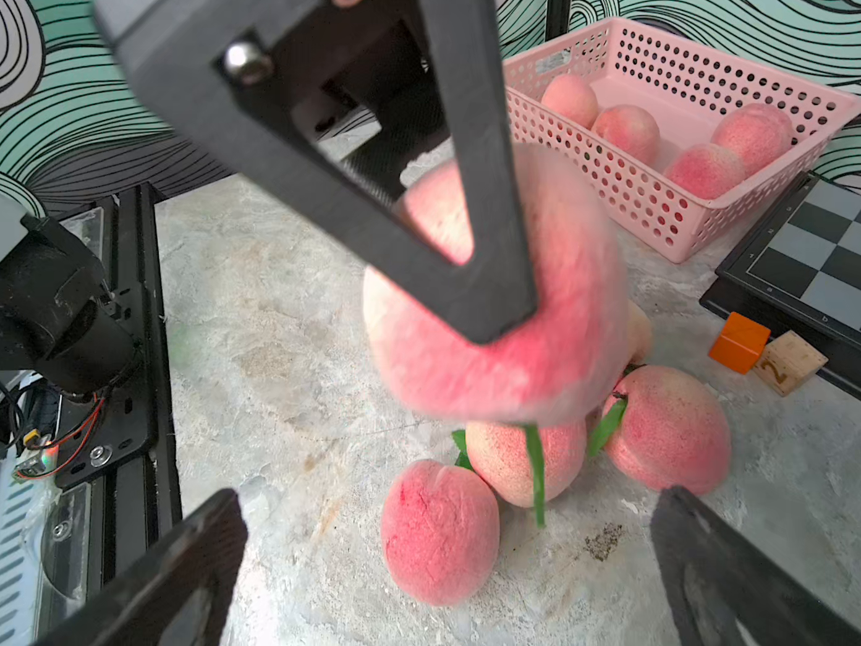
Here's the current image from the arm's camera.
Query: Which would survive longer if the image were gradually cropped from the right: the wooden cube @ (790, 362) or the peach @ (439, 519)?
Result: the peach
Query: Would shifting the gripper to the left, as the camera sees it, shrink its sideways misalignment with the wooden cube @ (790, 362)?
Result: no
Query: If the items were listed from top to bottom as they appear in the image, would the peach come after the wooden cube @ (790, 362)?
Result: yes
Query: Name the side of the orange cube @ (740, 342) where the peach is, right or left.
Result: left
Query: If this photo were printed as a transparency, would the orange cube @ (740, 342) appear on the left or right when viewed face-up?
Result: right
